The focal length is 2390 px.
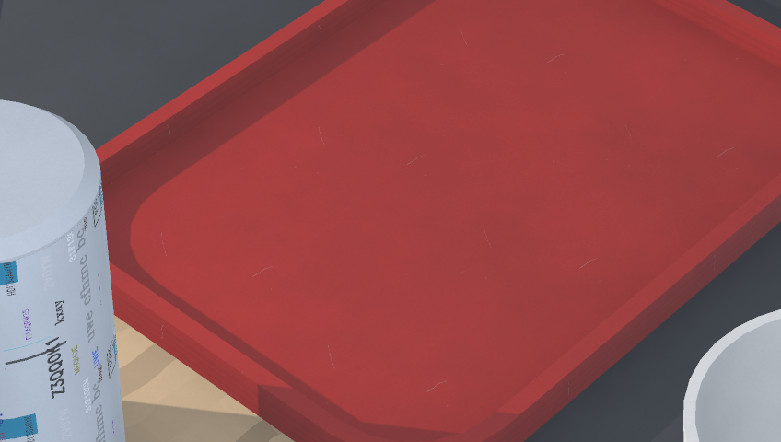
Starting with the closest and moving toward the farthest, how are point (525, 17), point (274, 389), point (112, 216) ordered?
point (274, 389), point (112, 216), point (525, 17)

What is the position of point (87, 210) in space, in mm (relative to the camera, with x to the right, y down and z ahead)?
(-80, -3, 636)

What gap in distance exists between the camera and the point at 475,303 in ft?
2.543

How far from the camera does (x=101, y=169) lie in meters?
0.808

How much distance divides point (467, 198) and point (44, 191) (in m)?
0.213

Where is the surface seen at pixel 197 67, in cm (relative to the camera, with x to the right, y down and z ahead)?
(-7.0, -5.6, 87.0)

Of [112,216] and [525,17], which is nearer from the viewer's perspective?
[112,216]

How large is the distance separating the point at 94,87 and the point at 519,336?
0.196 meters

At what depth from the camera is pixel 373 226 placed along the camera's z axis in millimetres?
801

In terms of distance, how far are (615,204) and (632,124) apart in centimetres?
4.3

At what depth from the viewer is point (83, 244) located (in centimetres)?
63.9

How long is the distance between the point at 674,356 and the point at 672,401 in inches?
0.77

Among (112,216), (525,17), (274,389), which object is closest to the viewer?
(274,389)

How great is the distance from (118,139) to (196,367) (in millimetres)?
101

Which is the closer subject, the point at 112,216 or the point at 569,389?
the point at 569,389

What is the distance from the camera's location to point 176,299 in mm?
775

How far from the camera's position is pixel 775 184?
31.58 inches

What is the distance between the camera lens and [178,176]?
81.9 cm

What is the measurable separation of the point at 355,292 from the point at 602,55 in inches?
6.00

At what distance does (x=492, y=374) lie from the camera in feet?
2.467

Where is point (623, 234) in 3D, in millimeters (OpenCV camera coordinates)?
(78, 4, 800)

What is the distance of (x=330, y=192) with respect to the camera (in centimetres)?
81.3
